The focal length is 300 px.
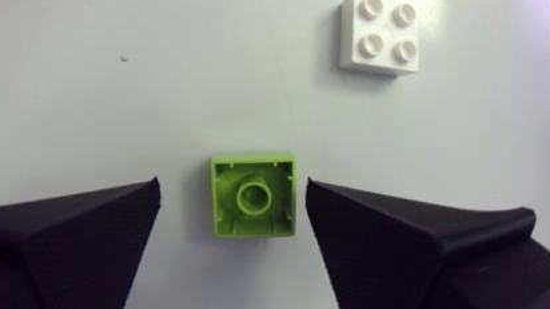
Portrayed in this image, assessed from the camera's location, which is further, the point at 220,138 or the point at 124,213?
the point at 220,138

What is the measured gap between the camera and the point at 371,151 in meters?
0.138

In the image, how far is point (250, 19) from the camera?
0.124 metres

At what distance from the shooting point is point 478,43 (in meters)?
0.135

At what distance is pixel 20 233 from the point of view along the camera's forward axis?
1.44 inches

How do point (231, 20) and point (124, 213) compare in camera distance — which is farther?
point (231, 20)

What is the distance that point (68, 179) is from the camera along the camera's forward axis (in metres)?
0.128

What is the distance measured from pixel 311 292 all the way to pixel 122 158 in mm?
116

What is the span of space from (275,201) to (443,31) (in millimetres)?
121

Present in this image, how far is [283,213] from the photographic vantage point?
0.120 m

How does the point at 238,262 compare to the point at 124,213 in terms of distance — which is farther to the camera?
the point at 238,262

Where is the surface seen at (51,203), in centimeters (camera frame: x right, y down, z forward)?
(-5.1, 1.4, 5.6)

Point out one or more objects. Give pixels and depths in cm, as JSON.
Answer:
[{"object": "white square brick", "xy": [378, 31], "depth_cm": 11.0}, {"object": "lime-green duplo brick", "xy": [252, 195], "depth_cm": 11.8}]

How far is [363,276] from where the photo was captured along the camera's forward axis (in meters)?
0.074

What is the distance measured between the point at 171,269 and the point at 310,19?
0.451 feet

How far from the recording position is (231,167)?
11.6 cm

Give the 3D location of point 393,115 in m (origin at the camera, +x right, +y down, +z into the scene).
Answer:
(0.057, -0.017, 0.136)

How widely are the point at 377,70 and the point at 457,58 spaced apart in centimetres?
5.7
